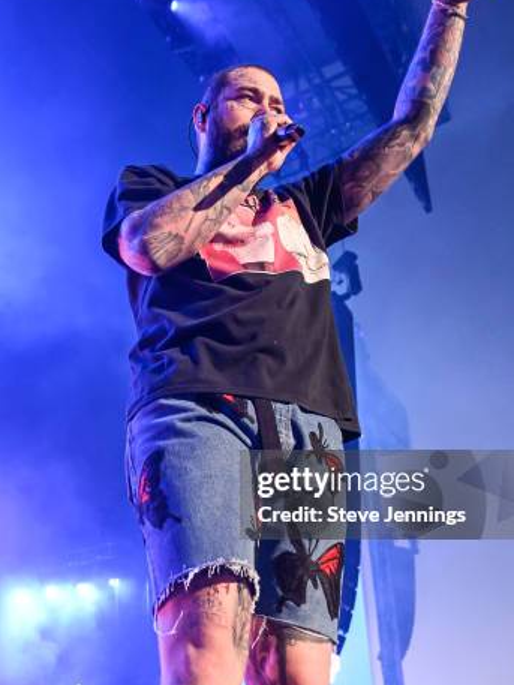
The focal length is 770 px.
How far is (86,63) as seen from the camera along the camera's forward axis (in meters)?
5.33

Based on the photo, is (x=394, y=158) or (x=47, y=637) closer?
(x=394, y=158)

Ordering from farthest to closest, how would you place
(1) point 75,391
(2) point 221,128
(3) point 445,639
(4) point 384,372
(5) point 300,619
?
1. (1) point 75,391
2. (4) point 384,372
3. (3) point 445,639
4. (2) point 221,128
5. (5) point 300,619

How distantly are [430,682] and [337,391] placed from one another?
2.50m

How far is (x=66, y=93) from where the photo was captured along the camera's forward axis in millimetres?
5379

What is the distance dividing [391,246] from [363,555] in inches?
68.0

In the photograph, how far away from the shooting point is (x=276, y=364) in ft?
4.07

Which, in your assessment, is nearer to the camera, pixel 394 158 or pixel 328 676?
pixel 328 676

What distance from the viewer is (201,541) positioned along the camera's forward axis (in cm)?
105

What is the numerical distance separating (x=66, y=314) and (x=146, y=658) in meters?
2.91

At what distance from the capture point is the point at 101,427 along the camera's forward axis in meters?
6.98

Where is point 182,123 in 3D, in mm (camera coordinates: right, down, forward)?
(-564, -1650, 5811)

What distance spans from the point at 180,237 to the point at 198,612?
0.56 meters

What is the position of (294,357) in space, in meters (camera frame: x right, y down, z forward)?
(0.06, 0.02, 1.27)

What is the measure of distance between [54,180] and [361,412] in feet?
9.79

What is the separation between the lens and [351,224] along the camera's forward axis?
1.64 metres

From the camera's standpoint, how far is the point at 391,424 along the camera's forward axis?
402 cm

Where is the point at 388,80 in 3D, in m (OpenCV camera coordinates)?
(0.82, -1.63, 4.77)

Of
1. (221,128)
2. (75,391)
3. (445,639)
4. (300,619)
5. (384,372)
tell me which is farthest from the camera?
(75,391)

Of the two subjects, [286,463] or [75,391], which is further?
[75,391]

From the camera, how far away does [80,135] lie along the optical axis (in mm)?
5574

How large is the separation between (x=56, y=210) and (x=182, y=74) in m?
1.37

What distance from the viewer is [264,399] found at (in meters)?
1.20
